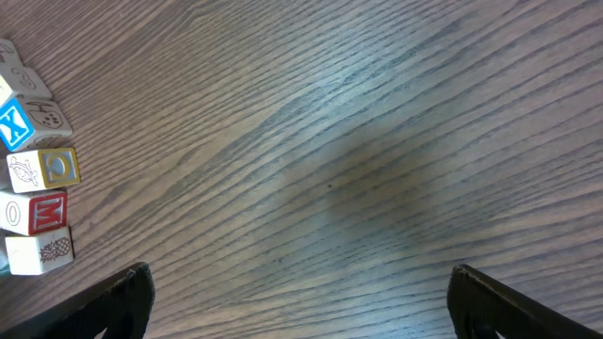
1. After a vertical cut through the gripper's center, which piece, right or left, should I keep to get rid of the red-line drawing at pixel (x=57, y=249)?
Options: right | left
right
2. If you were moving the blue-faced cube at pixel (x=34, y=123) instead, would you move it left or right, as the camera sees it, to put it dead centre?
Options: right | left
right
